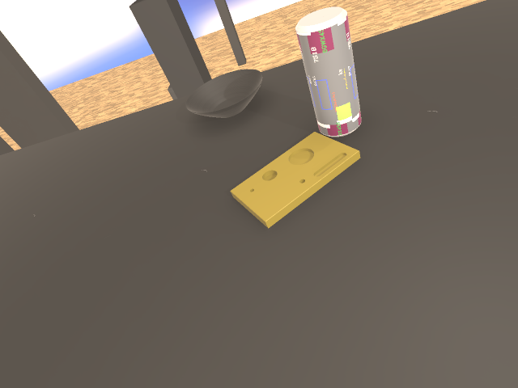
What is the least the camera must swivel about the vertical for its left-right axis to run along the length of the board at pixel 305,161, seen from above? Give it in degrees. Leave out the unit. 34
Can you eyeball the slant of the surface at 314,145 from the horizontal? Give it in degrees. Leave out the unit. 1
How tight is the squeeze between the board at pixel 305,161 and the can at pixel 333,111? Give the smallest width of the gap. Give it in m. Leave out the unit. 0.007
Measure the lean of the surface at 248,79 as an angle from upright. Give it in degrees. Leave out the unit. 48
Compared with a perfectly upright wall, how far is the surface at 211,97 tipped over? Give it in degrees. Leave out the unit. 50
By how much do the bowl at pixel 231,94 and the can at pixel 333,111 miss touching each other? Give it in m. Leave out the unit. 0.116
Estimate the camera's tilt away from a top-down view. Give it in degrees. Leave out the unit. 50
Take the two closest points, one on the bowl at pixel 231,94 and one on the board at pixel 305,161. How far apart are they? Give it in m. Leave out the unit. 0.130
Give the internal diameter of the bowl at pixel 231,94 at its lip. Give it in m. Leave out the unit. 0.133
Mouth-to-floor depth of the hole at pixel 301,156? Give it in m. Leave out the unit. 0.004
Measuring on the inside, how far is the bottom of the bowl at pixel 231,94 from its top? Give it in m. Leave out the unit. 0.031
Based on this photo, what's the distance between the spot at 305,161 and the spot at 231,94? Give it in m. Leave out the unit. 0.261
